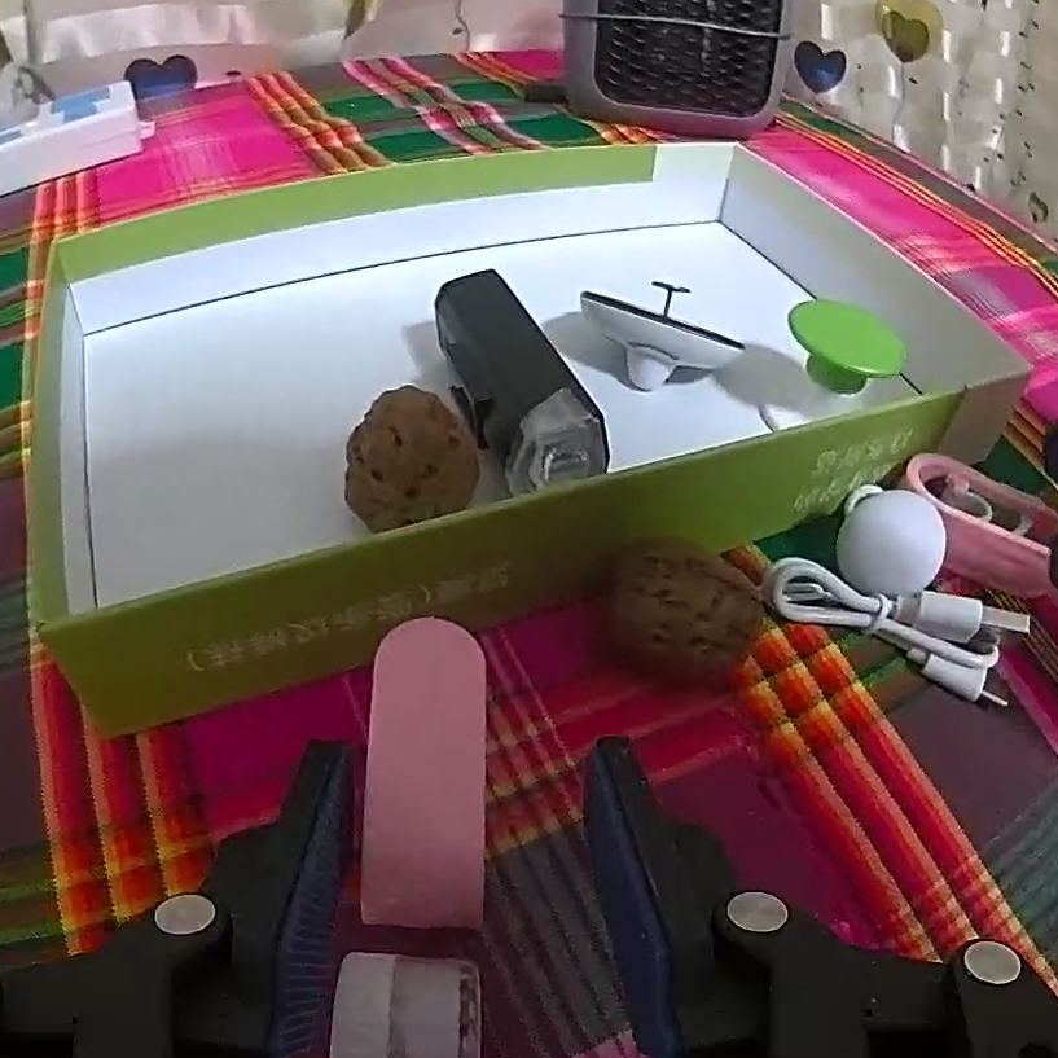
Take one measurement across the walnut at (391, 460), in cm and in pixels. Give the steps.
Actual size ≈ 2.6 cm
Edges: (345, 474), (473, 436)
Size in pixels = √((473 - 345)² + (474 - 436)²) = 134 px
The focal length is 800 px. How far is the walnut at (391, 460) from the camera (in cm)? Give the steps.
Distance = focal length × actual size / size in pixels = 800 × 2.6 / 134 = 15.5 cm
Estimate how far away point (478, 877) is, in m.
0.11
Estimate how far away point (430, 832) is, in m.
0.11
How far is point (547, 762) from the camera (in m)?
0.14
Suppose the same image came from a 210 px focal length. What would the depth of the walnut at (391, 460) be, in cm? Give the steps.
Distance = focal length × actual size / size in pixels = 210 × 2.6 / 134 = 4.1 cm
